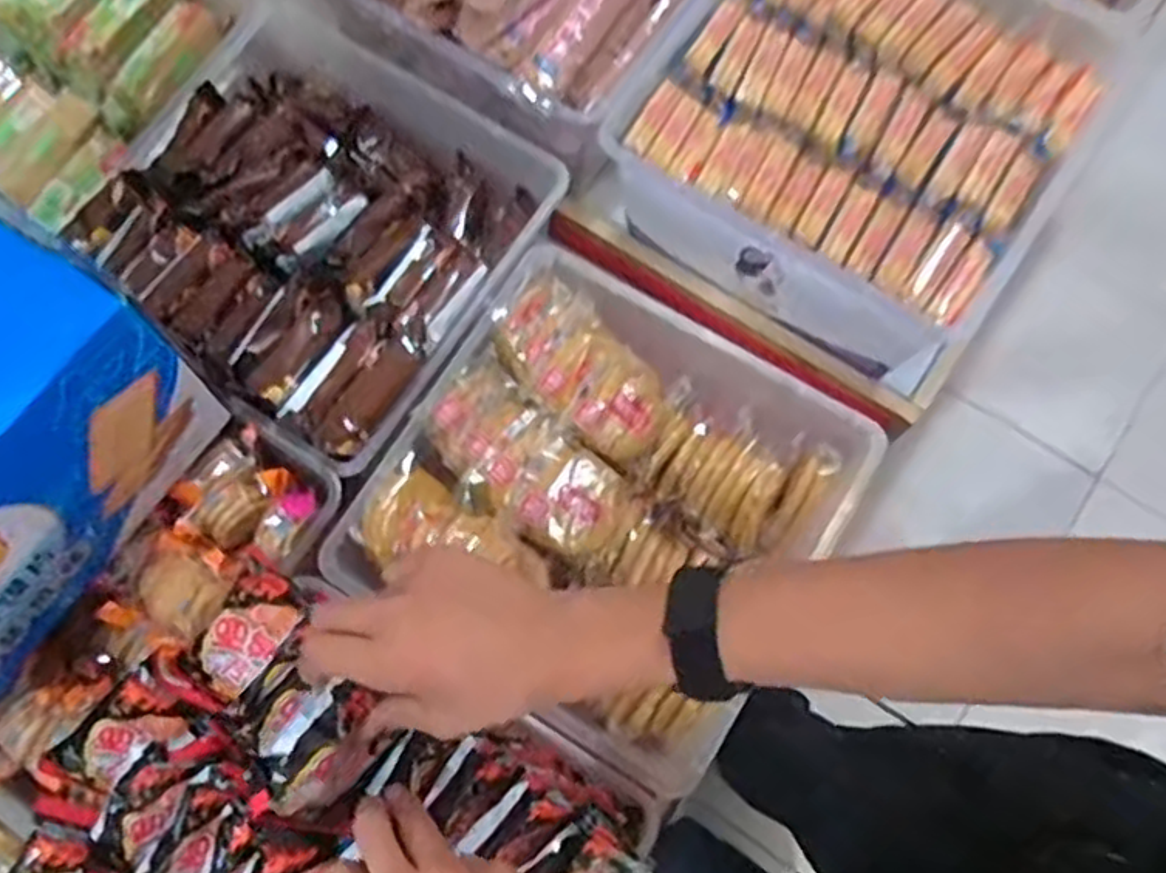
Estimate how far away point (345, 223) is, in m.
0.636
